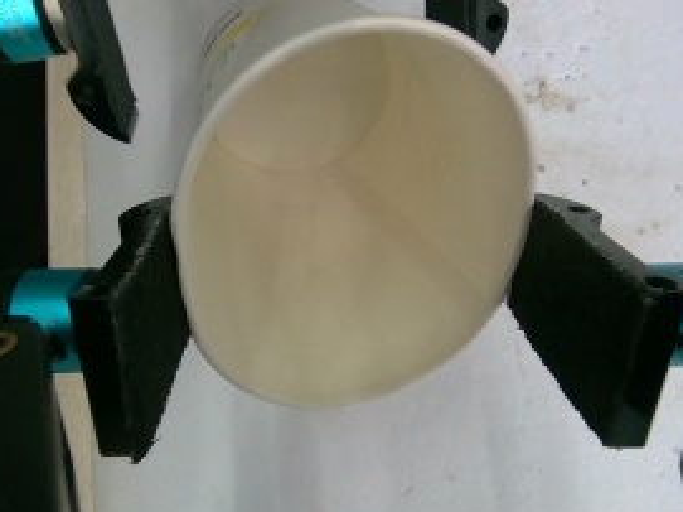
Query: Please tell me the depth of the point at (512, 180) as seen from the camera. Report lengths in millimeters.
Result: 97
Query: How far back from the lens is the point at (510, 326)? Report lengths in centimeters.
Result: 19.3
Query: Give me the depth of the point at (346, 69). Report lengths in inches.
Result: 5.5
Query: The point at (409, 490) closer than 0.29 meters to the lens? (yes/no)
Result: yes
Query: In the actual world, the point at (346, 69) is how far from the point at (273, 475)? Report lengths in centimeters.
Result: 12.2
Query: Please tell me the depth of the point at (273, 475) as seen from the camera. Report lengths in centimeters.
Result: 17.0
